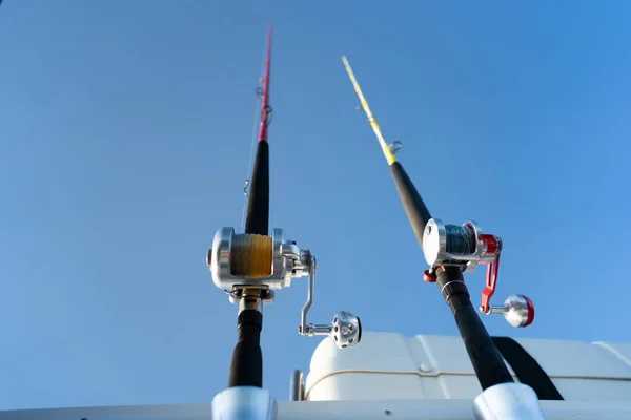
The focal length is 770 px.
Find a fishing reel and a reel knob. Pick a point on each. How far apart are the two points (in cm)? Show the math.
Fishing reel: pixel (271, 275), depth ≈ 81.0 cm
Reel knob: pixel (337, 330), depth ≈ 85.5 cm
Gap across the image ≈ 9.6 cm
Depth gap = 85.5 - 81.0 = 4.5 cm
Distance = √(gap across the image² + depth gap²) = √(9.6² + 4.5²) = 10.6 cm
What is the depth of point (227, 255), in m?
0.795
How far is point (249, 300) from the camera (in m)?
0.831
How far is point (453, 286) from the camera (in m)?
0.903
